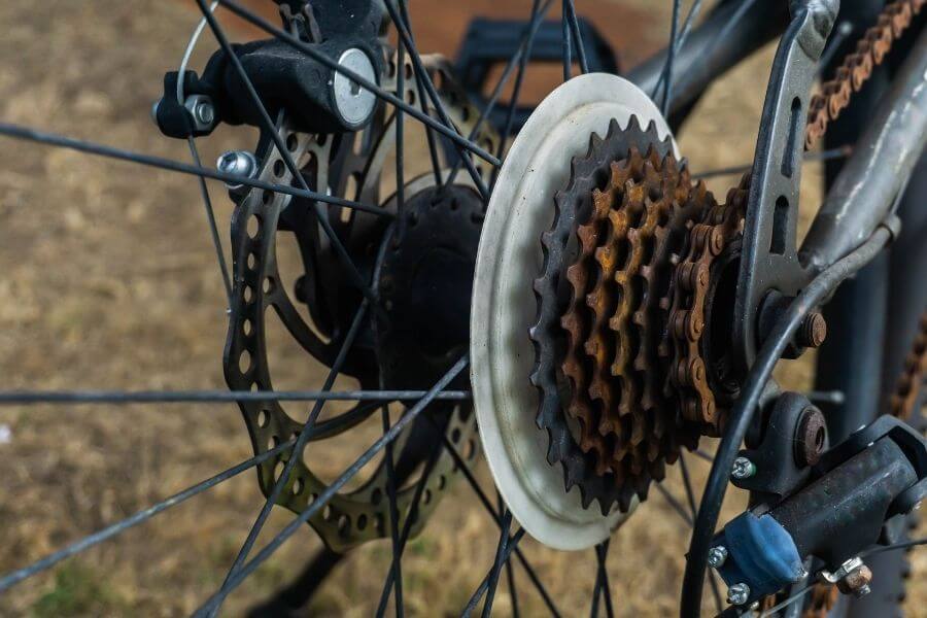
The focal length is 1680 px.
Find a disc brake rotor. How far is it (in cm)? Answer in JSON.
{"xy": [335, 315], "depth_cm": 55.7}
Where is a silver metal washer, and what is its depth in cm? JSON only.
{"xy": [353, 91], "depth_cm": 51.2}
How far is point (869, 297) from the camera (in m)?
0.676
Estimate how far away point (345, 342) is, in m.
0.544
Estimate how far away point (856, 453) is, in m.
0.477
